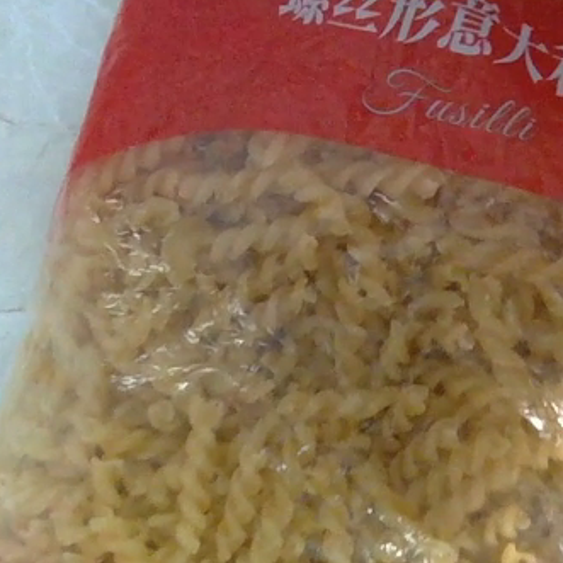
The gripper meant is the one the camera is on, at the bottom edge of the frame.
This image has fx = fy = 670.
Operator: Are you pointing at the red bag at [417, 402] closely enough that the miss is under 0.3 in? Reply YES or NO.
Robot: NO
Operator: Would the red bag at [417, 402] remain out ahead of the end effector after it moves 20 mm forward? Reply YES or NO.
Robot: YES
